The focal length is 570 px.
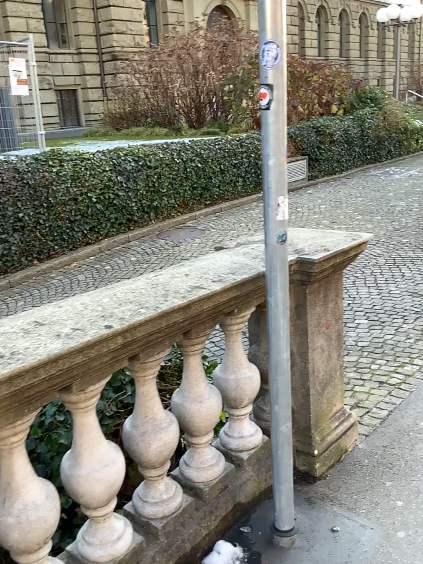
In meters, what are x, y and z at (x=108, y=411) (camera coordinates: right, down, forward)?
(-0.35, 0.44, 1.95)

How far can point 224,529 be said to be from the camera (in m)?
2.22

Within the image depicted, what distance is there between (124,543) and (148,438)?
0.34 metres

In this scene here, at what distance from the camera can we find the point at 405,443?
284cm

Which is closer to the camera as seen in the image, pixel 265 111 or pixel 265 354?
pixel 265 111

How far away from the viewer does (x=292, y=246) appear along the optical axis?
2.41 meters

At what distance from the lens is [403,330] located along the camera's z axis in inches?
174

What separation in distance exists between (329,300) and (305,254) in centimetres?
35

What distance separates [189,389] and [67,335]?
77 centimetres

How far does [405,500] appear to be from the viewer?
241 centimetres

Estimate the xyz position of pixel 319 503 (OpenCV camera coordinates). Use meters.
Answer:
(0.46, 0.94, 2.42)

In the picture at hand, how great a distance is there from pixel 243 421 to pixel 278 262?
811mm

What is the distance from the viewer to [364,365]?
12.6 feet

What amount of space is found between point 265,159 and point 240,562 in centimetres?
143

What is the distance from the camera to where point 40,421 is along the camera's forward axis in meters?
2.15

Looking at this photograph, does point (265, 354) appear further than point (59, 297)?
Yes

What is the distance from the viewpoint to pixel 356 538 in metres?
2.20

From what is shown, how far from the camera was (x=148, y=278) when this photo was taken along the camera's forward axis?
193cm

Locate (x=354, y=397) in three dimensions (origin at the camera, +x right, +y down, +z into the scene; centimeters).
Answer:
(84, 68, 337)

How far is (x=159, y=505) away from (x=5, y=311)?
92cm
